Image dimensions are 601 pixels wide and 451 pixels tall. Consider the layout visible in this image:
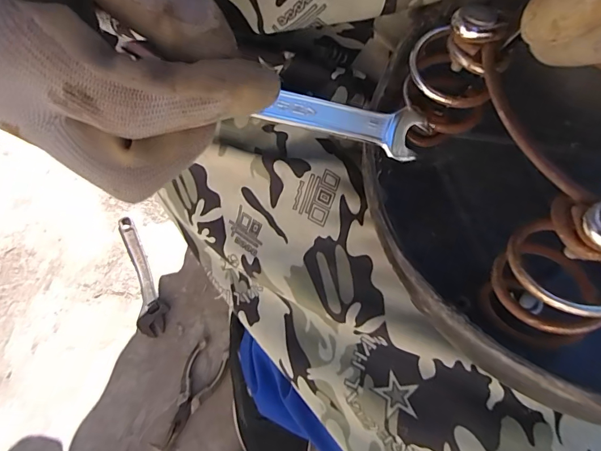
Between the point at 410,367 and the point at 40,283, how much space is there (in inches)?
24.59

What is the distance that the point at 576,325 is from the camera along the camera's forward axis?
138mm

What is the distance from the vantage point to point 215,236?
9.42 inches

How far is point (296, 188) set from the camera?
218mm

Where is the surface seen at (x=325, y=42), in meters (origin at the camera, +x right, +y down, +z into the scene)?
(0.015, -0.106, 0.237)

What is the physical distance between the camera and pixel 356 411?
7.99 inches

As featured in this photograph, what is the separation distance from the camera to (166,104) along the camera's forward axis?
123 millimetres

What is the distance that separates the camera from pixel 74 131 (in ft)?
0.44

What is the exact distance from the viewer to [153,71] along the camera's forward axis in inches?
4.74

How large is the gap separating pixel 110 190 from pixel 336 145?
13.4cm

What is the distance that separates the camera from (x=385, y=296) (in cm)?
20.2

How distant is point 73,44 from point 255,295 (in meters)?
0.17

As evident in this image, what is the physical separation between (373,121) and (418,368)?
0.386 ft

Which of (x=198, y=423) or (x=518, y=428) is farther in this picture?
(x=198, y=423)

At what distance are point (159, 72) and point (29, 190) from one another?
0.68 m

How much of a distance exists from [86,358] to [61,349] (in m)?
0.04

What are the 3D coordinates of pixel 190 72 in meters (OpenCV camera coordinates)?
(-0.034, -0.047, 0.125)

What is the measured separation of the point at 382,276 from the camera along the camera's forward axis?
0.21 metres

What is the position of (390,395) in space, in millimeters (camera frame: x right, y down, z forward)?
(44, 82, 195)

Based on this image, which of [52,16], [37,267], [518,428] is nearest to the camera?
[52,16]

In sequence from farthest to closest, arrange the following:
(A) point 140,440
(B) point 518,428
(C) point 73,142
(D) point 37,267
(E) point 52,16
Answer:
1. (D) point 37,267
2. (A) point 140,440
3. (B) point 518,428
4. (C) point 73,142
5. (E) point 52,16

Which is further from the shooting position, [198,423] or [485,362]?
[198,423]

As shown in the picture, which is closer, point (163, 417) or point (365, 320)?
point (365, 320)
